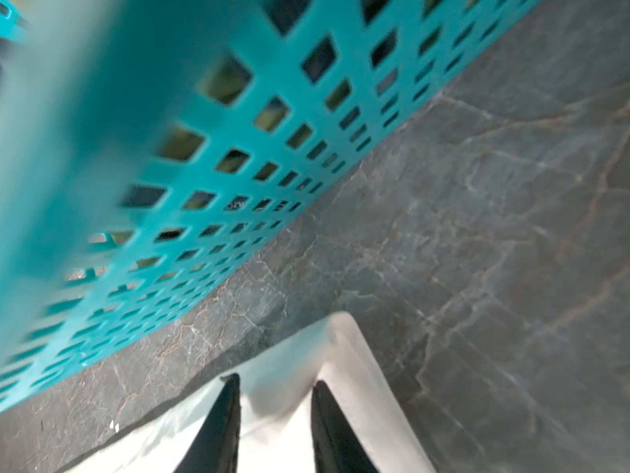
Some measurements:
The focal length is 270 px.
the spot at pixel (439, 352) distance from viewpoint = 9.8 centimetres
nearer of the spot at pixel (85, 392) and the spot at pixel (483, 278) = the spot at pixel (483, 278)
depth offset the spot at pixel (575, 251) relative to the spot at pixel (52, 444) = -11.9 centimetres
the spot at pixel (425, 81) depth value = 9.3 centimetres
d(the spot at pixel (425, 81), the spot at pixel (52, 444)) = 37.1 centimetres
